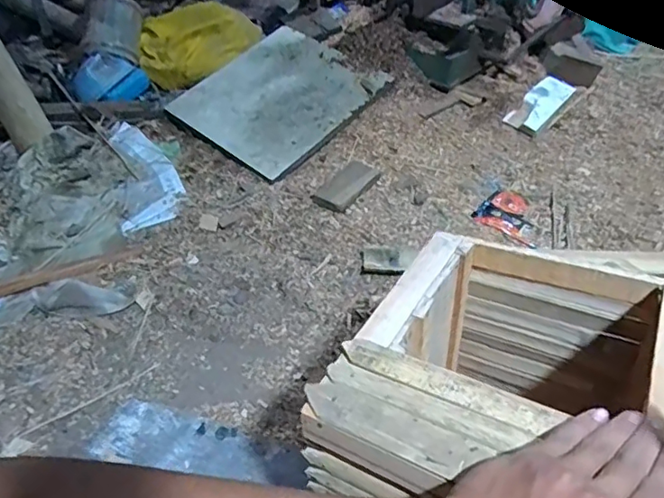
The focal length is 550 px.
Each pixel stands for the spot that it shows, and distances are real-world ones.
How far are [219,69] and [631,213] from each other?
3.247 ft

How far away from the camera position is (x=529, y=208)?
1.080 m

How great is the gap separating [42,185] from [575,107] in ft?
3.904

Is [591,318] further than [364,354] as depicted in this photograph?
Yes

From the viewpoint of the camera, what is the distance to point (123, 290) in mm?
899

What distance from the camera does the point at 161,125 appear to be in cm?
126.8

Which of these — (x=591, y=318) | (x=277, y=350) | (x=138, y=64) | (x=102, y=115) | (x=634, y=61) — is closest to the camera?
(x=591, y=318)

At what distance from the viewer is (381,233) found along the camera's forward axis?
1008mm

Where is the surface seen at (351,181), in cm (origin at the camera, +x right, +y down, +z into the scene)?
(3.9, -13.5, 110.8)

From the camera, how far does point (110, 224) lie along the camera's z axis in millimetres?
1013

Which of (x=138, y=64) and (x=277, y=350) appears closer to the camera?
(x=277, y=350)

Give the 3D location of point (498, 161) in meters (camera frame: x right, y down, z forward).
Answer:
(0.364, -0.190, 1.201)

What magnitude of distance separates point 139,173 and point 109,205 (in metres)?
0.108

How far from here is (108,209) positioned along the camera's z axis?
1034 millimetres

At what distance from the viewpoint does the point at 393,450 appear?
1.164 ft

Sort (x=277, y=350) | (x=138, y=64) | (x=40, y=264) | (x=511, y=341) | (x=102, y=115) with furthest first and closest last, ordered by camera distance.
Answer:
(x=138, y=64)
(x=102, y=115)
(x=40, y=264)
(x=277, y=350)
(x=511, y=341)

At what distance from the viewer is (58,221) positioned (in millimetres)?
1006

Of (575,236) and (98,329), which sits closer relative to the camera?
(98,329)

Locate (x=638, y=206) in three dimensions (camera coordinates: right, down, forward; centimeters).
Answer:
(60.3, -8.4, 108.3)

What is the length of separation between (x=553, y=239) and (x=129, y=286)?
0.754 metres

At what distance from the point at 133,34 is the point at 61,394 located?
3.292 ft

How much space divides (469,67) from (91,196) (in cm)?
89.3

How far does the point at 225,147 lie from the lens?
118.7 centimetres
